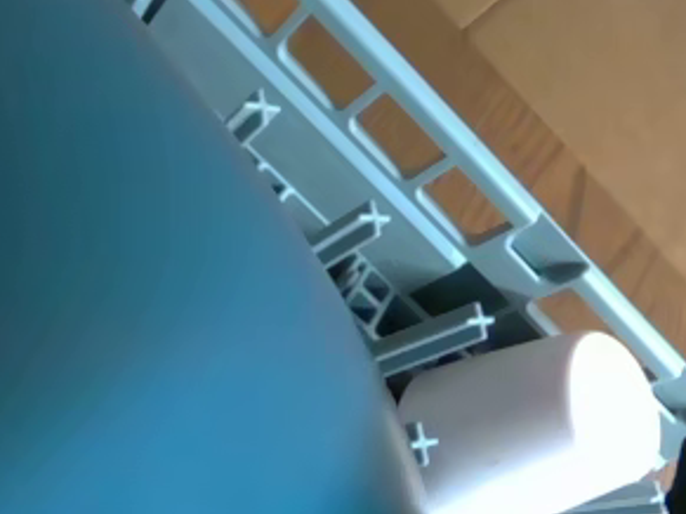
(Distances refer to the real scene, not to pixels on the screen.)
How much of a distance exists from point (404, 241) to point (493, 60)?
20.7cm

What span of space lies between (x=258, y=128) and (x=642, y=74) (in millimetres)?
257

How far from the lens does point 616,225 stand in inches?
19.90

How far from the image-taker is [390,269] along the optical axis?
1.125 ft

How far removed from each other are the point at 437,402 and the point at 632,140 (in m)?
0.26

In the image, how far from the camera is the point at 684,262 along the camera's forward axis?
0.52 metres

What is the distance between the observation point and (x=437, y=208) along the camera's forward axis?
0.32 m

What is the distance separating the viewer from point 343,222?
26.6cm

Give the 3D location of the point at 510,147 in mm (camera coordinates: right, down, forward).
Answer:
(105, -68, 469)

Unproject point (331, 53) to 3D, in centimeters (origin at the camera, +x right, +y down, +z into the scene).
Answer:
(-0.4, -8.3, 31.0)

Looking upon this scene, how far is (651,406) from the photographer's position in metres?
0.29

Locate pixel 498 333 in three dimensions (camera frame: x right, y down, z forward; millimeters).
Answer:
(71, 34, 344)

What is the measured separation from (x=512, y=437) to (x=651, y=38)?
26.7 cm

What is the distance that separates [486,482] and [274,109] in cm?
16.1

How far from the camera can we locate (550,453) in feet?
0.88

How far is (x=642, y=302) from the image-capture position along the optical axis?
492 mm

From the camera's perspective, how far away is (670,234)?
513 millimetres
